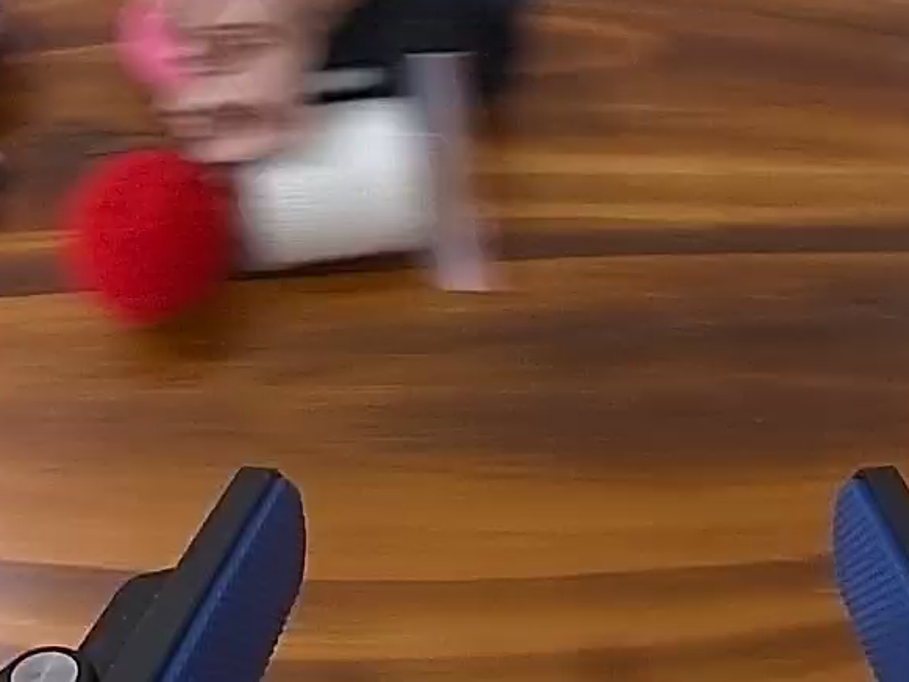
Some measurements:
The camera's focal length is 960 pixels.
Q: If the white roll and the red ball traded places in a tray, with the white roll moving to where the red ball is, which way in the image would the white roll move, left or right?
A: left
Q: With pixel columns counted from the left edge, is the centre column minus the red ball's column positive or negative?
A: positive
